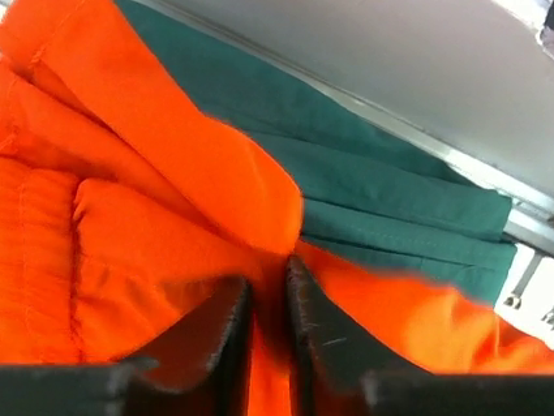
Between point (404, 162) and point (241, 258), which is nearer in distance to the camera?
point (241, 258)

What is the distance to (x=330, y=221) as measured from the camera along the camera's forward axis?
0.239 metres

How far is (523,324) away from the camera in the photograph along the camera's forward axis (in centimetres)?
31.5

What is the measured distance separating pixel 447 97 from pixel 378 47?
4.4 centimetres

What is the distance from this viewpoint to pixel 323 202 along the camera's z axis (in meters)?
0.244

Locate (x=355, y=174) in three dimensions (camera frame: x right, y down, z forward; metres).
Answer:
(0.036, -0.016, 0.247)

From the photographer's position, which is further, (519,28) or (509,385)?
(519,28)

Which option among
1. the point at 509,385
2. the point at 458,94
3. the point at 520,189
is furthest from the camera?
the point at 520,189

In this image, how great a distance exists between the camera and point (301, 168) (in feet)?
0.810

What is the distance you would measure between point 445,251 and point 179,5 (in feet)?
0.606

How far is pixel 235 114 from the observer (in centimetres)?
25.2

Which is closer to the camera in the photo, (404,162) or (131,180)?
(131,180)

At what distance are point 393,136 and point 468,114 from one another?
0.162 feet

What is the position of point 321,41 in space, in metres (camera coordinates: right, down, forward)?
(0.018, -0.071, 0.223)

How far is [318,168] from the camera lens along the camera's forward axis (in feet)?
0.813

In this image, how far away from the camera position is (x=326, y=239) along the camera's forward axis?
23.9 cm

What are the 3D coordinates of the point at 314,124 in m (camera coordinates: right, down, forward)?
(0.018, -0.041, 0.259)

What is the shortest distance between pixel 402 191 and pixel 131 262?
15.6 cm

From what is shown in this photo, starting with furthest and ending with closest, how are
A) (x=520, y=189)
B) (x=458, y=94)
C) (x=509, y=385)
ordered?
(x=520, y=189), (x=458, y=94), (x=509, y=385)

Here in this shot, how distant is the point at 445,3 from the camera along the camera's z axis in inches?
5.41

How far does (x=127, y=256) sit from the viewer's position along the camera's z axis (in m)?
0.122

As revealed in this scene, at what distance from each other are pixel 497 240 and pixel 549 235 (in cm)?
11.0

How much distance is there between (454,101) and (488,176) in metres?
0.120
